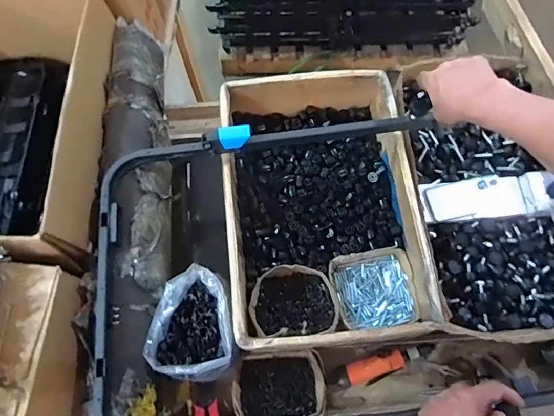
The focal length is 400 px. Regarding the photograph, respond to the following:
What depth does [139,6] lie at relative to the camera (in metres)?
0.92

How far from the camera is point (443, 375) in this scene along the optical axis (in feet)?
2.71

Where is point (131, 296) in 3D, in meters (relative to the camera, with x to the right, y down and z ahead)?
(-0.247, 0.150, 0.686)

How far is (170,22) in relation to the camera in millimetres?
1158

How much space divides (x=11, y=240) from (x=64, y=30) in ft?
1.82

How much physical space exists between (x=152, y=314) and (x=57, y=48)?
2.283ft

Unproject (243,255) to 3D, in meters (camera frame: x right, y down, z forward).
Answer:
(-0.069, 0.100, 0.843)

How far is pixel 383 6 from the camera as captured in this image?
6.118ft

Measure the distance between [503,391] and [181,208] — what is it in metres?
0.74

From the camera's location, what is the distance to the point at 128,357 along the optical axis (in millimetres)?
652

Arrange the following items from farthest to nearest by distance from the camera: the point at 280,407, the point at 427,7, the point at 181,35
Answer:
1. the point at 427,7
2. the point at 181,35
3. the point at 280,407

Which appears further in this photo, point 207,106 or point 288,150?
point 207,106

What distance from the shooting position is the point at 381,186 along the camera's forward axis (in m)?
0.87

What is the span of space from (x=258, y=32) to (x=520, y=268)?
1.55 meters

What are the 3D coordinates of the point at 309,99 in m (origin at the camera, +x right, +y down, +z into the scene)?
(0.076, -0.252, 0.938)

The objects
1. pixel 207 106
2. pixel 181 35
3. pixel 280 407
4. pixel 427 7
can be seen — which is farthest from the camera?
pixel 427 7

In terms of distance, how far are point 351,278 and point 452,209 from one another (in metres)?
0.25

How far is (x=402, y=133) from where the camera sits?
2.614 feet

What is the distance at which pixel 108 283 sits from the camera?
667 millimetres

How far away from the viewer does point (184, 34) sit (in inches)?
54.00

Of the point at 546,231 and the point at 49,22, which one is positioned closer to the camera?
the point at 546,231

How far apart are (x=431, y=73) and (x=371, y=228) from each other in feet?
1.11

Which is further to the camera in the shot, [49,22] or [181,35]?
[181,35]
